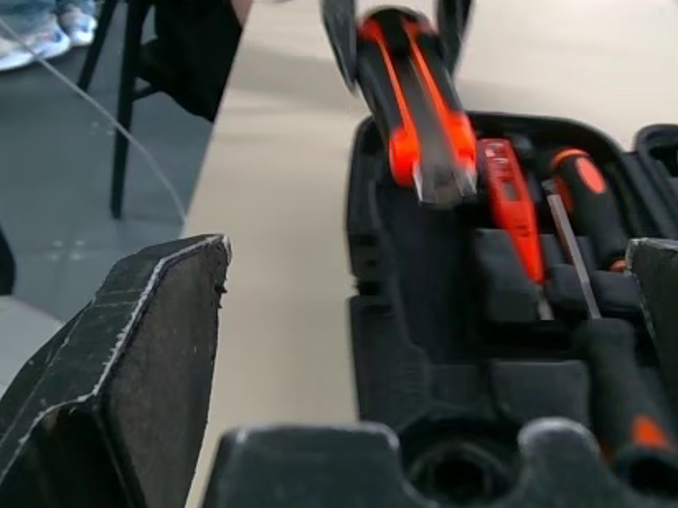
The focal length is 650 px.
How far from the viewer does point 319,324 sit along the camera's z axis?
0.260m

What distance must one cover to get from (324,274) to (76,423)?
0.223 m

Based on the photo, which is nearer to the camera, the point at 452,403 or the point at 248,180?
the point at 452,403

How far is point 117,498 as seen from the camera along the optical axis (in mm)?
64

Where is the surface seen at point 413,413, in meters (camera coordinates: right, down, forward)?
(0.024, 0.050, 0.205)

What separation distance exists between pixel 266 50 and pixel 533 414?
32.0 centimetres

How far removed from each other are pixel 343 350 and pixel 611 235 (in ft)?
0.426

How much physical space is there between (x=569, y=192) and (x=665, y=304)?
22.9cm

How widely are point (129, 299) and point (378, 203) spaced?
21.5cm

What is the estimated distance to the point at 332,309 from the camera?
0.876 ft

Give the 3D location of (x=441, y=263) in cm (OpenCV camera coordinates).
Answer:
(4.5, 0.4, 28.0)

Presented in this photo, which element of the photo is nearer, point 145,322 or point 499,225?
point 145,322

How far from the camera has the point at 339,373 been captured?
0.800 feet

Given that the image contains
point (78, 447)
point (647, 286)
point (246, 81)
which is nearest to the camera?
point (78, 447)

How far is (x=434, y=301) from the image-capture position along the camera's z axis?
10.35 inches

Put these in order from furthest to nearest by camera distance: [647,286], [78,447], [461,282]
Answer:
1. [461,282]
2. [647,286]
3. [78,447]

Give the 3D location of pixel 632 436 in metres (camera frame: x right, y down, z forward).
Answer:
(0.095, 0.059, 0.203)

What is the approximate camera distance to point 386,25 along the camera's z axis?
10.77 inches

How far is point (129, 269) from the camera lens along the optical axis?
7.8cm

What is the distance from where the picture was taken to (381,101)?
257mm

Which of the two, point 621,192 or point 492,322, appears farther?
point 621,192

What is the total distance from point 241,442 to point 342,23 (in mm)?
255

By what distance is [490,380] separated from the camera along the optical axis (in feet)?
0.727
